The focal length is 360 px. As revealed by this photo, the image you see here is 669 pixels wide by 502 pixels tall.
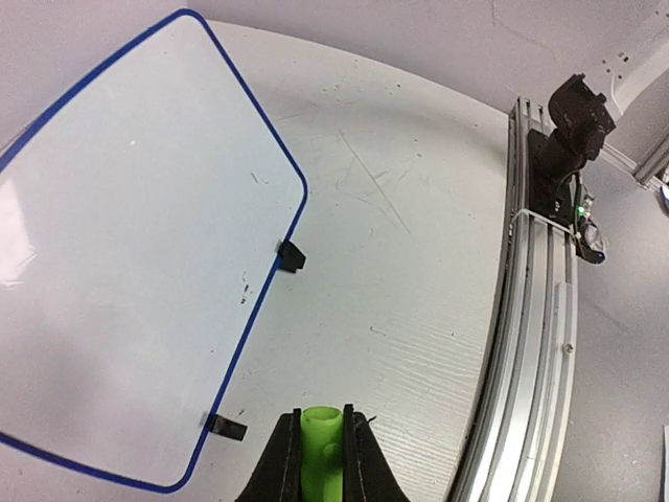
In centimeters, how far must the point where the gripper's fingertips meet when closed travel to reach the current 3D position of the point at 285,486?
3.8

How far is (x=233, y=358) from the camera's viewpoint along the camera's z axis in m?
0.26

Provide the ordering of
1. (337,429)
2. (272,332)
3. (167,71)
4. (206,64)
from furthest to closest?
(272,332) > (206,64) > (167,71) > (337,429)

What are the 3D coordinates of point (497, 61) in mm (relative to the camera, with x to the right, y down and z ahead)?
(305, -326, 526)

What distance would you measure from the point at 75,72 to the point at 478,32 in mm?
717

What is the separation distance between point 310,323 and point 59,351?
208 millimetres

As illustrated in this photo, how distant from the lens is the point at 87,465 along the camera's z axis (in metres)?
0.14

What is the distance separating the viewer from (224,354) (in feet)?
0.81

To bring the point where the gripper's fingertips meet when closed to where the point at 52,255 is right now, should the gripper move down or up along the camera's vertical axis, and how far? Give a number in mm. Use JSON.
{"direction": "up", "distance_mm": 46}

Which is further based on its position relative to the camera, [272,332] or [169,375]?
[272,332]

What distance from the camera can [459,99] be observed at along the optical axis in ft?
1.83

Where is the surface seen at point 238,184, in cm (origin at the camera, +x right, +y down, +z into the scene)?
(-6.7, -4.6, 26.7)

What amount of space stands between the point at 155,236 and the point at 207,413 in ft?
0.43

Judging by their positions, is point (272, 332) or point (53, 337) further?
point (272, 332)

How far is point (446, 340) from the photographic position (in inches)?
12.35

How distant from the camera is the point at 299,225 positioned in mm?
365

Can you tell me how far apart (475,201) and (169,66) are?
37.0 cm

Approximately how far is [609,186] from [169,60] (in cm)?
67.2

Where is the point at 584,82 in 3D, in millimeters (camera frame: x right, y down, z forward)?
(325, -204, 332)

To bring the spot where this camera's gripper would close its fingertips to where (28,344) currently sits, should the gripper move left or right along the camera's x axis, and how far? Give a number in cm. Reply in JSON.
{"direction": "left", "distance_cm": 14.6}

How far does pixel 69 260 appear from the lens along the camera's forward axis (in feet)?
0.50

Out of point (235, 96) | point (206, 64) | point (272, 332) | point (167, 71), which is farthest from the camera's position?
point (272, 332)

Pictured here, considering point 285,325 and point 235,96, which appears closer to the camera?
point 235,96

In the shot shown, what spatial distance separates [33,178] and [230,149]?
15.0cm

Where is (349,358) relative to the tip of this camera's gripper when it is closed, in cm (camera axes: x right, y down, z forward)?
(2.0, 4.6, 20.1)

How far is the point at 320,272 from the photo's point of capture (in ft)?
1.11

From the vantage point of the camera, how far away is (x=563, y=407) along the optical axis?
270 mm
